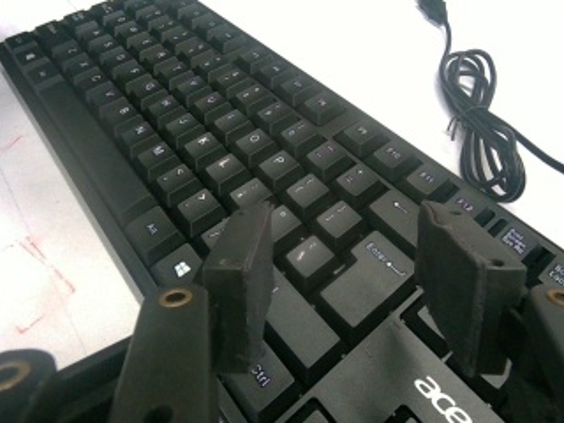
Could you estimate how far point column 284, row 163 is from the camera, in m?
0.167 m
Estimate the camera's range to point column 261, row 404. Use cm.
11.3 cm
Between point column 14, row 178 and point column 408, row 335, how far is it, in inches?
8.0 in
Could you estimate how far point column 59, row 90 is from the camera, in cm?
21.7 cm
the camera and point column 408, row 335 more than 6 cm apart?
Yes
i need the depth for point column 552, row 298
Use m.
0.061 m
